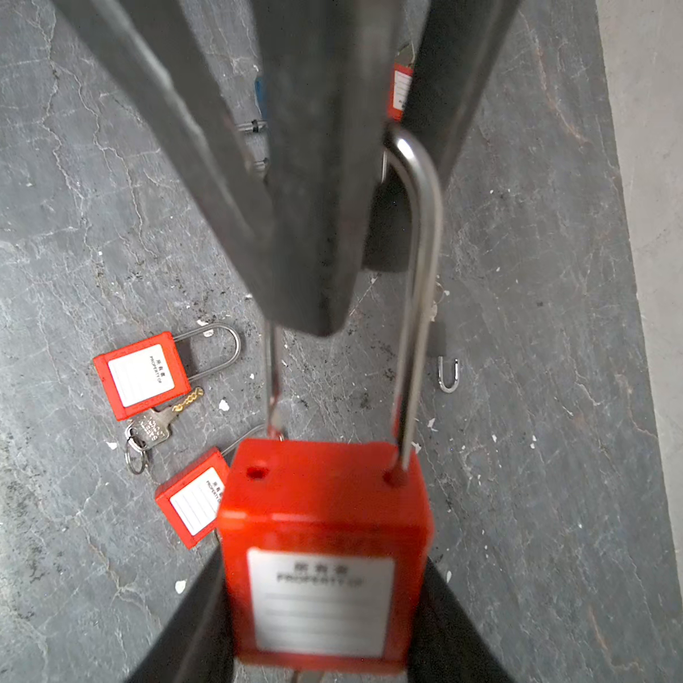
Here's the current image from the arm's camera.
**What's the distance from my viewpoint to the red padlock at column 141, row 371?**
Roughly 9.2 in from the viewpoint.

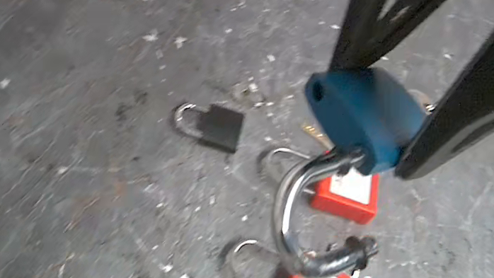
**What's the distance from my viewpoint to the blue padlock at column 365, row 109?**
Roughly 6.1 in from the viewpoint.

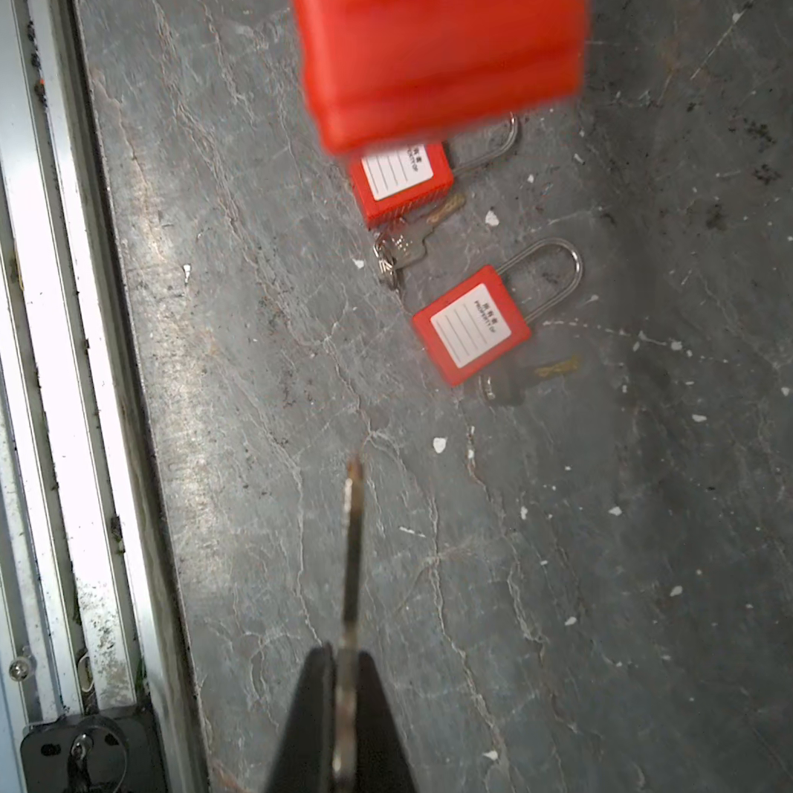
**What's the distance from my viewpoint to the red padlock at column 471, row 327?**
Roughly 9.5 in from the viewpoint.

